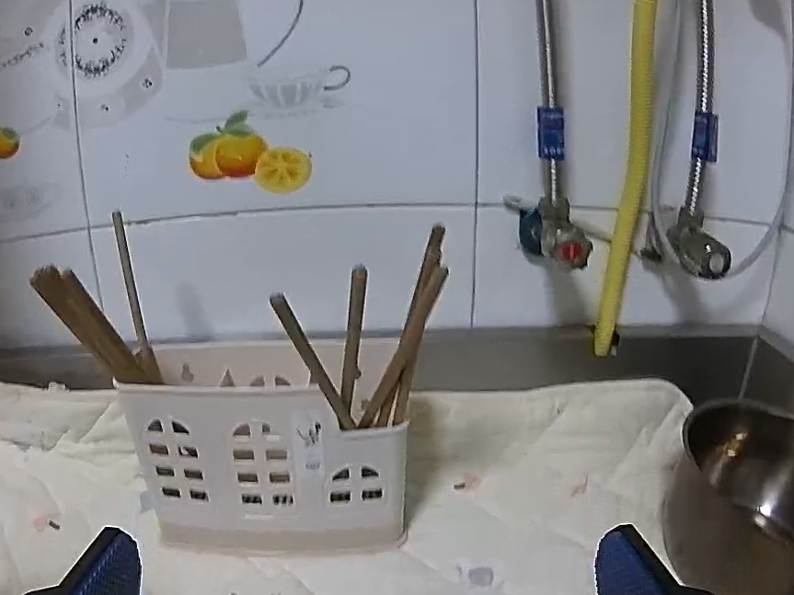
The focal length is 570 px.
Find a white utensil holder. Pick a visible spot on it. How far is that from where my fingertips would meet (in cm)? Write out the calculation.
Where the fingertips would meet: pixel (367, 529), depth ≈ 12.9 cm
White utensil holder: pixel (250, 463), depth ≈ 36.9 cm
Ahead = object depth - fingertip depth = 36.9 - 12.9 = 24.0 cm
Right of the fingertips ≈ -7.6 cm
Down from the fingertips ≈ 2.4 cm
Total distance = sqrt(ahead^2 + right^2 + down^2) = sqrt(24.0^2 + (-7.6)^2 + 2.4^2) = 25.3 cm
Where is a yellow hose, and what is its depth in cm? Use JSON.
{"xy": [633, 156], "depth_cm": 39.8}
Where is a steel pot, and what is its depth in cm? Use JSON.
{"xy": [766, 497], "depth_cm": 38.4}
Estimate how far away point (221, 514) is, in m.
0.392
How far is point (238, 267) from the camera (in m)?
0.464
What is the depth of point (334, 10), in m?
0.371
